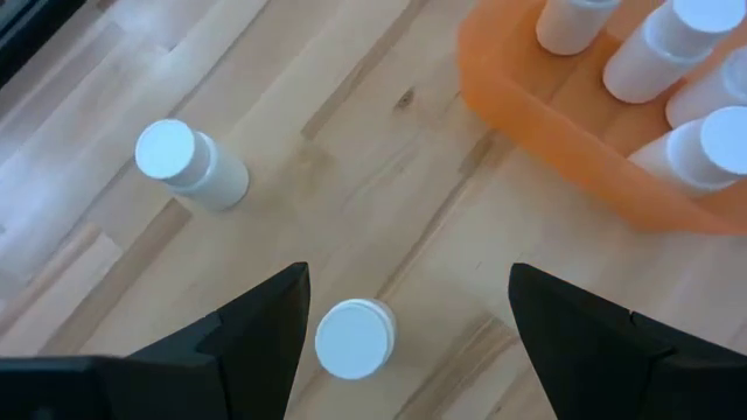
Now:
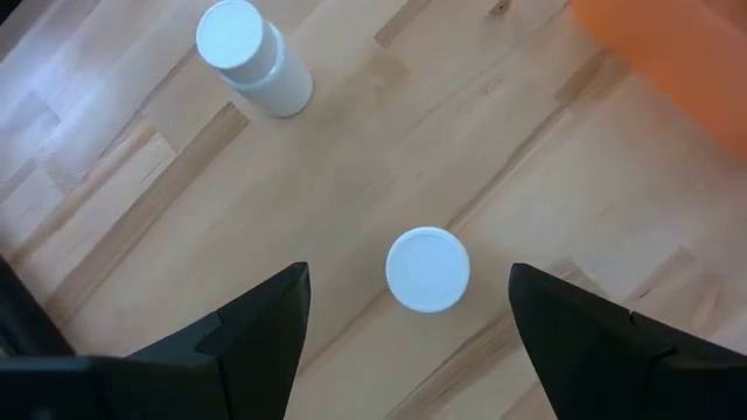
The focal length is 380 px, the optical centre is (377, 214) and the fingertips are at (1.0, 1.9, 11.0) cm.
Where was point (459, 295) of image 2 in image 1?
[384, 359]
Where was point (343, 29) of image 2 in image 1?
[273, 127]
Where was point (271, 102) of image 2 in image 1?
[210, 198]
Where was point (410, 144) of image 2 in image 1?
[339, 221]
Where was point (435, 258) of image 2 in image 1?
[358, 328]
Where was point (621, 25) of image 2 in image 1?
[499, 111]
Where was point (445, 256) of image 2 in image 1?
[366, 325]
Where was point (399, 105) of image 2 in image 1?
[328, 188]
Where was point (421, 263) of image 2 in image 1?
[347, 334]
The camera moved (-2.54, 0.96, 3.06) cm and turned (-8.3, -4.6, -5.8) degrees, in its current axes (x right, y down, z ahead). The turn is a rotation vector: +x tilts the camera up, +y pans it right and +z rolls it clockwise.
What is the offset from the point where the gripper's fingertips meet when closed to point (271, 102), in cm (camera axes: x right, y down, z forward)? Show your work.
In image 1: (210, 198)
Lens distortion: small, but the parallax is too slight for a reliable depth
Depth by eye ≈ 23.0 cm
Right of the camera = (x - centre x) · depth / focal length = (271 - 377) · 23.0 / 380 = -6.4 cm
Down from the camera = (y - centre y) · depth / focal length = (102 - 214) · 23.0 / 380 = -6.8 cm
From the fingertips = (right, down, depth) - fingertips = (-6.4, -6.8, 23.0) - (1.0, 1.9, 11.0) = (-7.4, -8.7, 12.0) cm
If I closed now, would that point be between the fingertips? no
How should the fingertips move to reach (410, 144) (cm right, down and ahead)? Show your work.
In image 1: (339, 221)
Lens distortion: small
With the camera's turn undone = (339, 221) rotated by (8.3, 4.6, 5.8) degrees = (372, 163)
Shift in x = 372 - 410 = -38 px
Pixels from centre = 372 - 377 = -5 px
Depth = (focal length · move right - pixels from centre · move ahead) / shift = (380 · (-2.54) - (-5) · 3.06) / (-38) = (-965.2 - (-15.3)) / (-38) = -949.9 / (-38) = 25.0 cm
Right of the camera = (x - centre x) · depth / focal length = (410 - 377) · 25.0 / 380 = 2.2 cm
Down from the camera = (y - centre y) · depth / focal length = (144 - 214) · 25.0 / 380 = -4.6 cm
From the fingertips = (right, down, depth) - fingertips = (2.2, -4.6, 25.0) - (1.0, 1.9, 11.0) = (1.2, -6.5, 14.0) cm
If I closed now, would that point be between the fingertips? no
